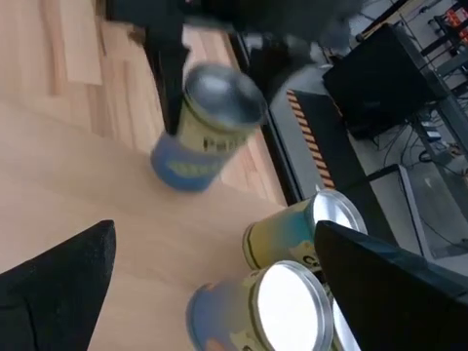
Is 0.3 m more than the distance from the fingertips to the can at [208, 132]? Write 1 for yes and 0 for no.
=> 1
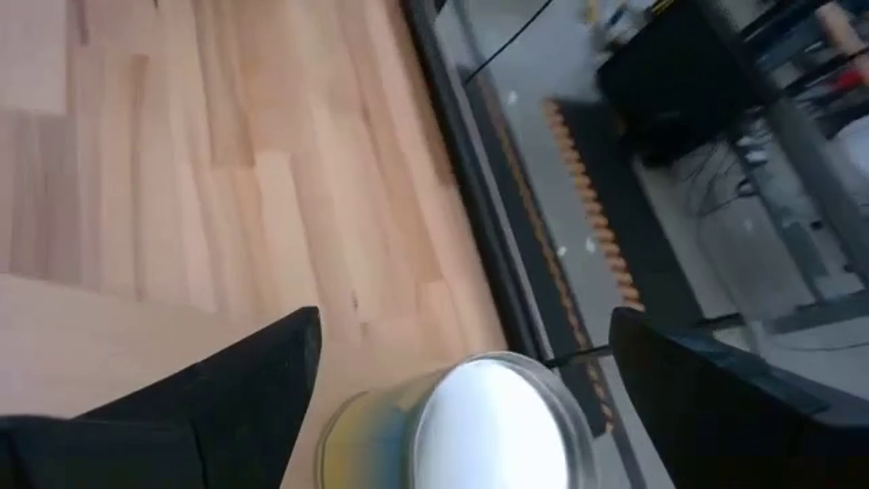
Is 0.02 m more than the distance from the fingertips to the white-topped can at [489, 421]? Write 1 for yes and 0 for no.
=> 0
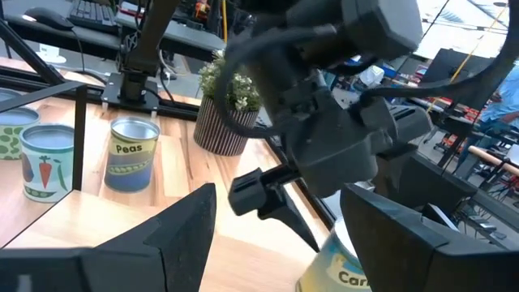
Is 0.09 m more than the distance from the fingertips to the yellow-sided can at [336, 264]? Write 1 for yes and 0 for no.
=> 0
